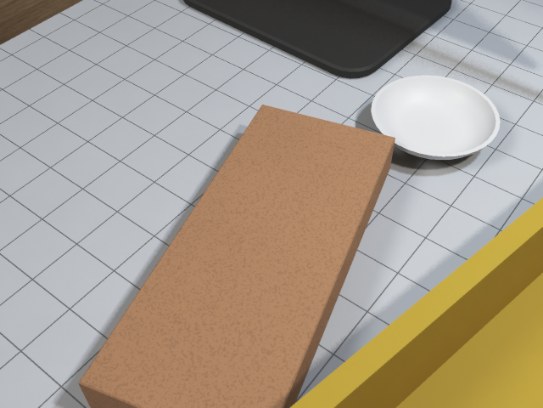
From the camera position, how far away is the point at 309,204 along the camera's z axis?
390 mm

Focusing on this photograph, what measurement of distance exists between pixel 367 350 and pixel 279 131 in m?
0.20

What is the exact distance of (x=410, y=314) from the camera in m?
0.28

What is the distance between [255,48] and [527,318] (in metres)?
0.32

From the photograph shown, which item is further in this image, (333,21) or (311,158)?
(333,21)

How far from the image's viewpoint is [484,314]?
34.5 centimetres

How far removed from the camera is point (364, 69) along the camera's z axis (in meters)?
0.52

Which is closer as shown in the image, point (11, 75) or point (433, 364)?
point (433, 364)

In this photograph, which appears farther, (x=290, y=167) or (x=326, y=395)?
(x=290, y=167)

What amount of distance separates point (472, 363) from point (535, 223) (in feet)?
0.28

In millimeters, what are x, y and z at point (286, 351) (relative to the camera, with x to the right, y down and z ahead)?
(8, 75, 322)

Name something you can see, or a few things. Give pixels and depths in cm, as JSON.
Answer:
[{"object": "bowl", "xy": [435, 116], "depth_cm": 48.7}]

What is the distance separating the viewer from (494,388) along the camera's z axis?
1.106 ft

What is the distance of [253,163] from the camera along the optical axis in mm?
416

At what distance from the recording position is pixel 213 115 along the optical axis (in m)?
0.50

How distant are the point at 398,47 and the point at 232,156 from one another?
0.21m

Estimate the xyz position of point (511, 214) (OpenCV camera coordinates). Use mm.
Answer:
(160, 7, 424)

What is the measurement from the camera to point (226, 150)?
47.0cm
